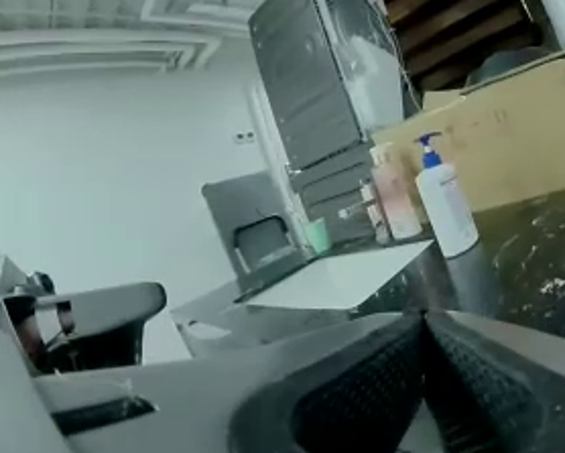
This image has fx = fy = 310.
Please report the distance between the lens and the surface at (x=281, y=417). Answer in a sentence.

In camera coordinates, the surface at (x=281, y=417) has a depth of 2.6 in.

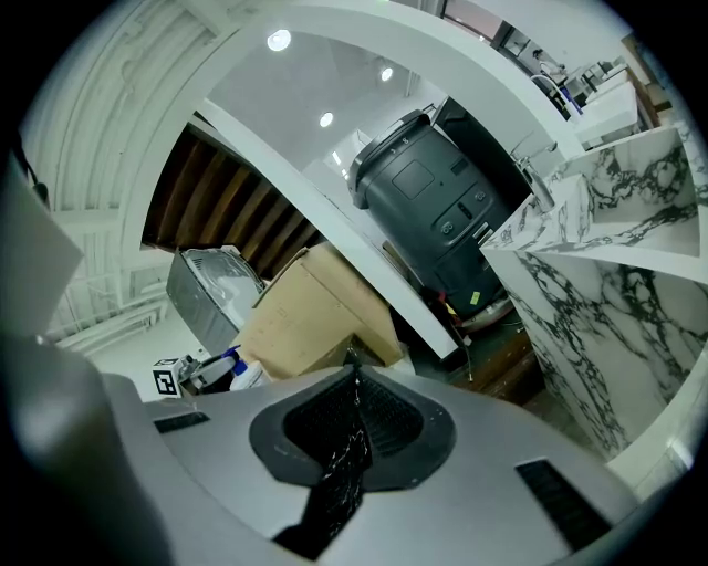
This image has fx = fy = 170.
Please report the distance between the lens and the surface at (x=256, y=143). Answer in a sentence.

In camera coordinates, the surface at (x=256, y=143) has a depth of 23.1 in.

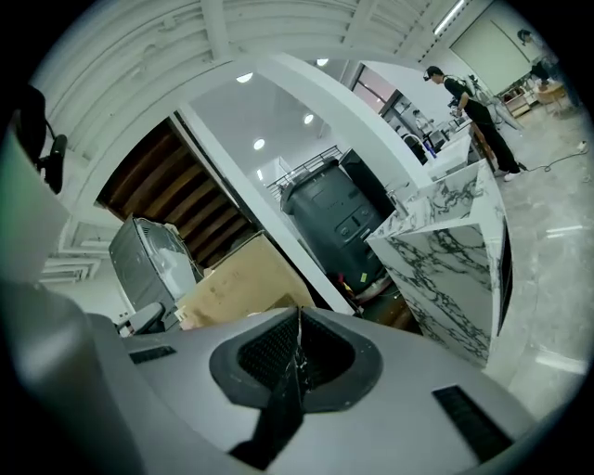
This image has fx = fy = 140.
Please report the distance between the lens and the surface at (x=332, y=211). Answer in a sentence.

In camera coordinates, the surface at (x=332, y=211) has a depth of 36.6 in.

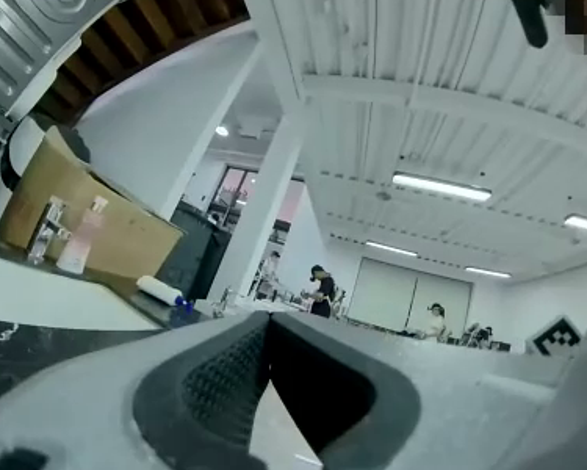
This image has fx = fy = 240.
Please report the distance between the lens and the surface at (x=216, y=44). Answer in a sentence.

In camera coordinates, the surface at (x=216, y=44) has a depth of 62.0 in.

